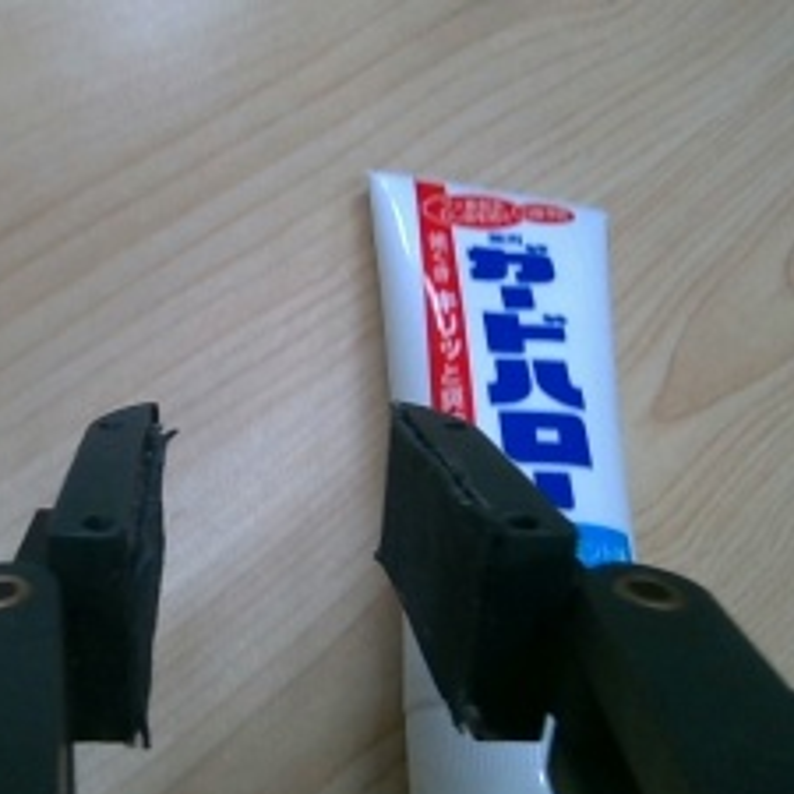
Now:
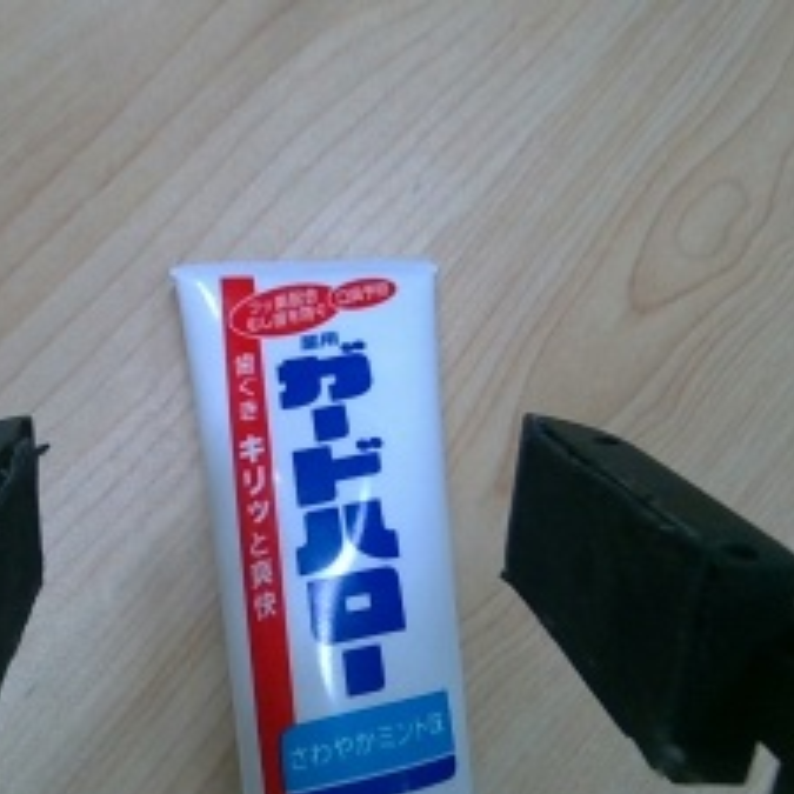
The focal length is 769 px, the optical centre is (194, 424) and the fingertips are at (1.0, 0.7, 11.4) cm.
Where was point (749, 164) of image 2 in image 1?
out of view
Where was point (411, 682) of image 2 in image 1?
[596, 513]
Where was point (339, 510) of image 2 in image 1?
[527, 363]
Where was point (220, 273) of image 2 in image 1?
[414, 177]
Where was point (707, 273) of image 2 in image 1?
out of view
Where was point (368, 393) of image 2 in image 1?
[552, 282]
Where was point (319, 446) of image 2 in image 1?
[507, 312]
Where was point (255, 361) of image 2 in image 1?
[448, 240]
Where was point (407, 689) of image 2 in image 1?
[593, 517]
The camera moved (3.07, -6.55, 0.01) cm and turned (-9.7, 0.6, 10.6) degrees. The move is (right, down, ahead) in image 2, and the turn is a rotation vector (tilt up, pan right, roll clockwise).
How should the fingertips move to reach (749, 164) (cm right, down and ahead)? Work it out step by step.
Match in image 1: out of view, so can't triangulate
Depth: about 18.9 cm
Right of the camera: about 13.8 cm
Down from the camera: about -6.5 cm
Offset = (right, down, depth) - fingertips = (13.8, -6.5, 18.9) - (1.0, 0.7, 11.4) = (12.8, -7.2, 7.5) cm
Between the fingers? no
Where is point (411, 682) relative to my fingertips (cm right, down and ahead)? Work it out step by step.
Match in image 1: (596, 513)
Lens distortion: small
Corrected for the turn = (596, 513) rotated by (9.7, -0.6, -10.6) degrees = (584, 308)
Shift in y = 308 - 682 = -374 px
Pixels from centre = 308 - 424 = -116 px
Depth = (focal length * move down - pixels from centre * move ahead) / shift = (769 * (-6.55) - (-116) * 0.01) / (-374) = (-5036.95 - (-1.16)) / (-374) = -5035.79 / (-374) = 13.5 cm
Right of the camera = (x - centre x) * depth / focal length = (411 - 194) * 13.5 / 769 = 3.8 cm
Down from the camera = (y - centre y) * depth / focal length = (682 - 424) * 13.5 / 769 = 4.5 cm
Offset = (right, down, depth) - fingertips = (3.8, 4.5, 13.5) - (1.0, 0.7, 11.4) = (2.8, 3.8, 2.1) cm
Between the fingers? no
